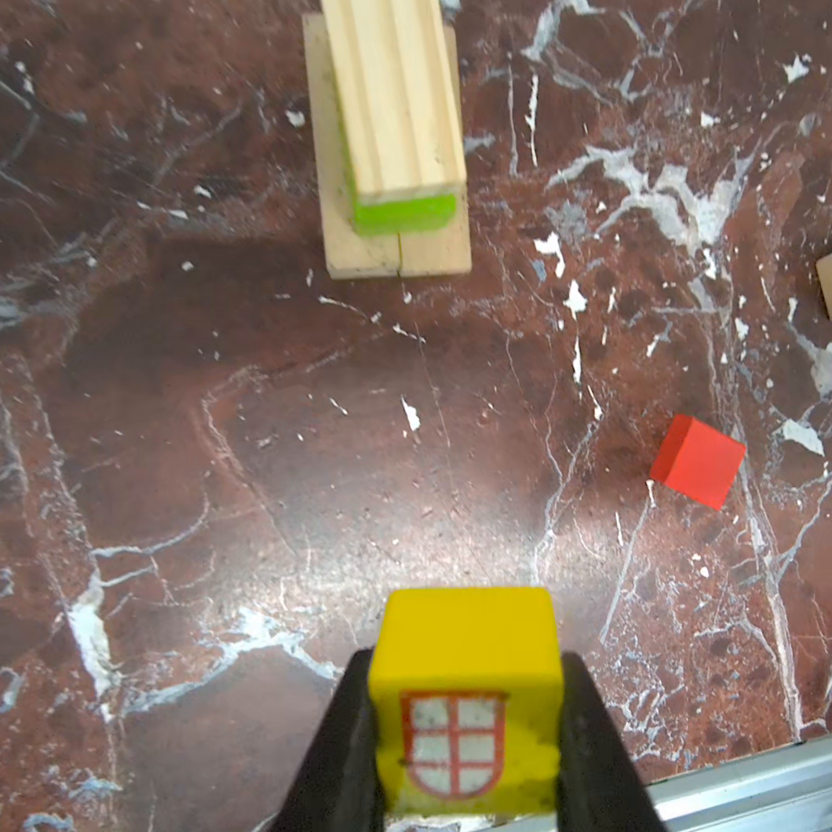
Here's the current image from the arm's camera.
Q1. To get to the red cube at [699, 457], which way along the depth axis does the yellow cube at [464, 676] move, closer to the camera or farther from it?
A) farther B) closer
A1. A)

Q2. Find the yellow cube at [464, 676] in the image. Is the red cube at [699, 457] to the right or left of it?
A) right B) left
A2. A)

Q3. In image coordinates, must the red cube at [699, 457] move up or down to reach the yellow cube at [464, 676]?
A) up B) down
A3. B)

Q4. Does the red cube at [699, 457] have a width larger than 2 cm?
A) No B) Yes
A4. B)

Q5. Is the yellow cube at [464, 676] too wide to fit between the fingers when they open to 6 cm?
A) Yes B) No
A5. B)

